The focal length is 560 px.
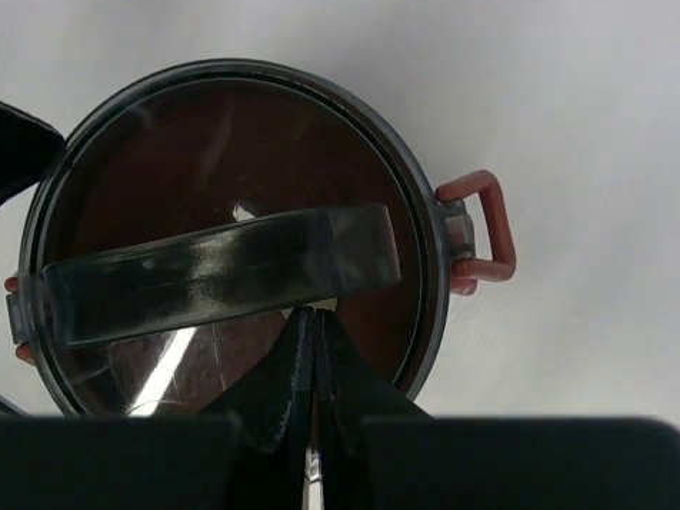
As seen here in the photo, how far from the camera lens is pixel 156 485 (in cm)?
3.2

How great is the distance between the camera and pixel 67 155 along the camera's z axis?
0.18 metres

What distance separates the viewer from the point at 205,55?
1.185ft

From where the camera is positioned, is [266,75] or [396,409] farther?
[266,75]

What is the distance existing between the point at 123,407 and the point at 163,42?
0.886 ft

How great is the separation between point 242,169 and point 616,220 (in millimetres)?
249

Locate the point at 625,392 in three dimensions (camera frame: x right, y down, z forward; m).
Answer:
(0.169, 0.081, 0.337)

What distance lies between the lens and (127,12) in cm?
36.7

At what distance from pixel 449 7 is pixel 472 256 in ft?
0.74

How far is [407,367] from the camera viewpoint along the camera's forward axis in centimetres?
17.0

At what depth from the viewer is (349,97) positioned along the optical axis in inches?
6.77

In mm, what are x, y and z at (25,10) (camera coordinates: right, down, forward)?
(-219, -170, 375)

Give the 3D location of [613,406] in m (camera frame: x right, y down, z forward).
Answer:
(0.163, 0.090, 0.338)

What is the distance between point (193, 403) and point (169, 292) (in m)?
0.05

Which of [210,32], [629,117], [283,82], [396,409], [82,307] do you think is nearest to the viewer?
[396,409]

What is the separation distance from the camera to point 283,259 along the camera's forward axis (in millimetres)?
139

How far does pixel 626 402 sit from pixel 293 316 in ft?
0.92

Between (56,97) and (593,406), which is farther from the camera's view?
(56,97)

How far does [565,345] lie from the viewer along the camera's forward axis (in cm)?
34.0

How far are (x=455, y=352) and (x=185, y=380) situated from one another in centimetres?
21.2

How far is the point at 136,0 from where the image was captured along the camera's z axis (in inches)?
14.40

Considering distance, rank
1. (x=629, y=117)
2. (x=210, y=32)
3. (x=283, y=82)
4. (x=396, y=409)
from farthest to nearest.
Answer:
(x=210, y=32), (x=629, y=117), (x=283, y=82), (x=396, y=409)
